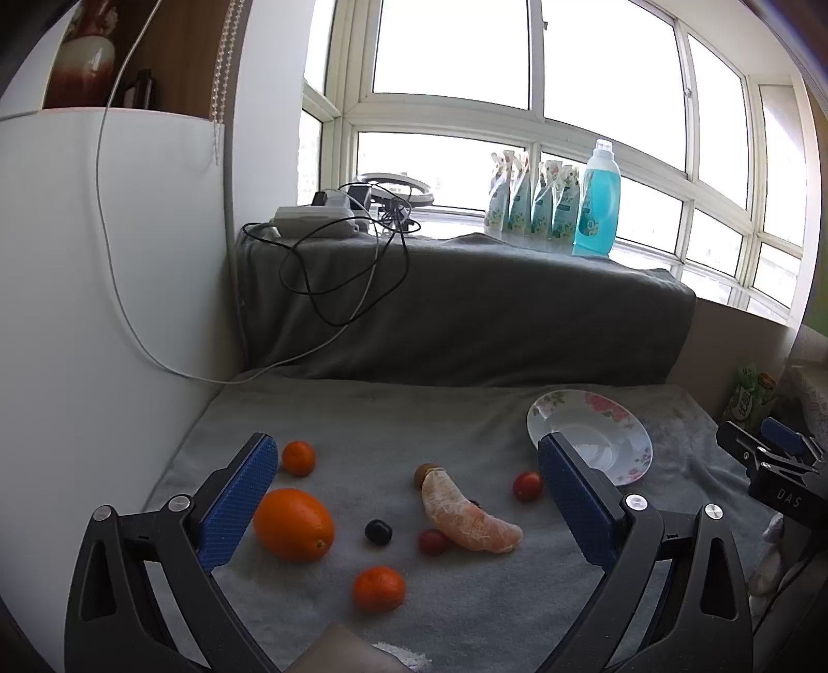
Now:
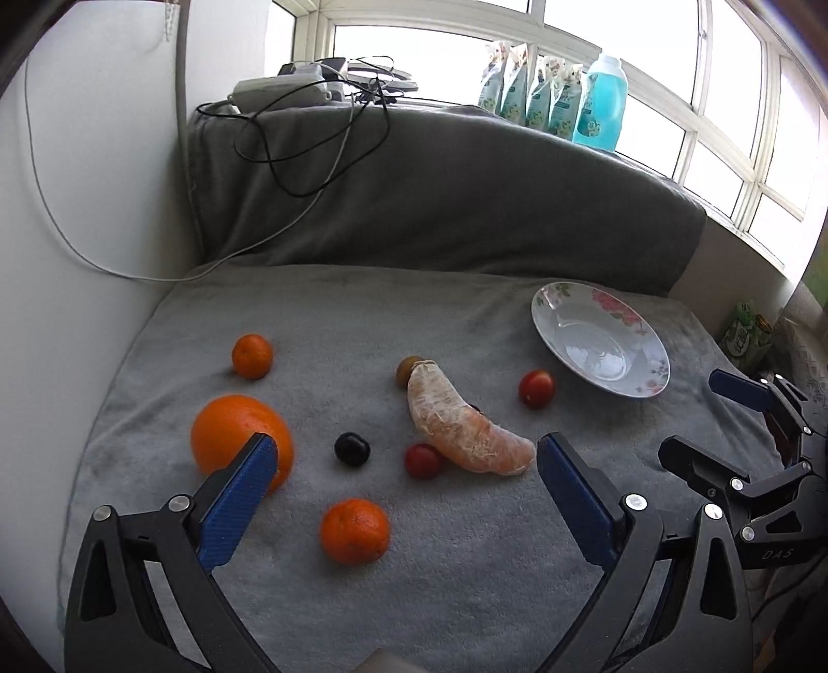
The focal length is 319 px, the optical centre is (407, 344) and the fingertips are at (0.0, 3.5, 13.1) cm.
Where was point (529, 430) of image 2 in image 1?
[520, 519]
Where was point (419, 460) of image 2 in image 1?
[429, 541]
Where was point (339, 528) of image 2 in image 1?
[366, 585]
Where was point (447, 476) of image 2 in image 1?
[451, 553]
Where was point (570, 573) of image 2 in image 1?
[548, 625]
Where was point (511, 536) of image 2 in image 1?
[499, 596]
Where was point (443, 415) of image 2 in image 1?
[448, 508]
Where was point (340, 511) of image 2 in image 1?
[368, 574]
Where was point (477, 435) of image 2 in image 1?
[474, 523]
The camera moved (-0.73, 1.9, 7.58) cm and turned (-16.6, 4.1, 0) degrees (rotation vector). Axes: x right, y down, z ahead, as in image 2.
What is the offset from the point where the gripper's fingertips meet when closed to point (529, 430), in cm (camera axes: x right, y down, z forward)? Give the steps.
In image 1: (520, 519)
Lens distortion: too large to triangulate
Depth by eye ≈ 23.4 cm
Right of the camera ≈ 9.7 cm
Down from the camera ≈ 6.9 cm
Offset = (right, down, depth) − fingertips = (9.7, 6.9, 23.4) − (0.0, 3.5, 13.1) = (9.7, 3.4, 10.3) cm
Between the fingers? no
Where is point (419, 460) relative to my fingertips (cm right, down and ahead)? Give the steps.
In image 1: (429, 541)
Lens distortion: too large to triangulate
Depth by eye ≈ 19.5 cm
Right of the camera ≈ 0.7 cm
Down from the camera ≈ 7.5 cm
Offset = (right, down, depth) − fingertips = (0.7, 7.5, 19.5) − (0.0, 3.5, 13.1) = (0.7, 4.0, 6.4) cm
Between the fingers? no
